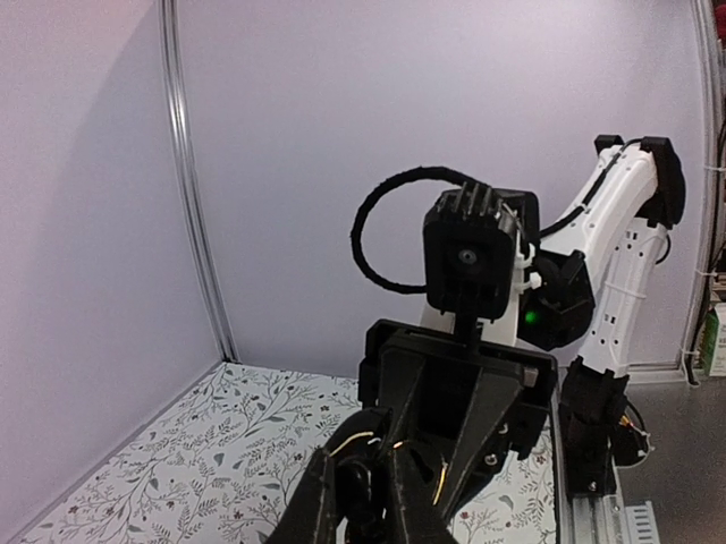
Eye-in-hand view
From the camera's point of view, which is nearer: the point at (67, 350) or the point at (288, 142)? point at (67, 350)
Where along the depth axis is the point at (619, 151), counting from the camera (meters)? 0.351
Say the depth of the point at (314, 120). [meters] 0.675
